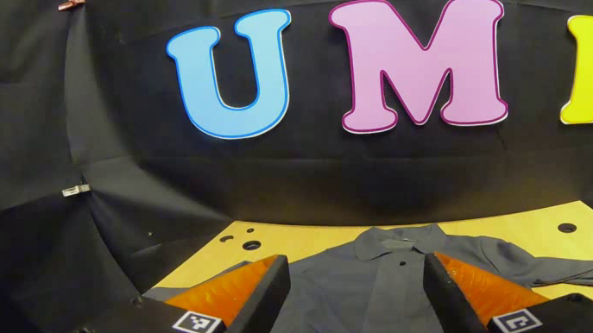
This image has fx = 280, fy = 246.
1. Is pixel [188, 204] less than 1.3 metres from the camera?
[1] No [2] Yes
[2] Yes
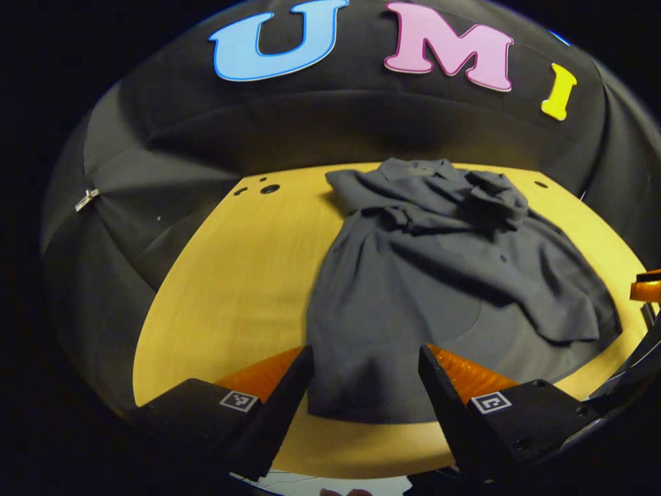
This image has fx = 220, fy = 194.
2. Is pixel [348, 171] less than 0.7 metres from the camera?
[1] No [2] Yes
[2] Yes
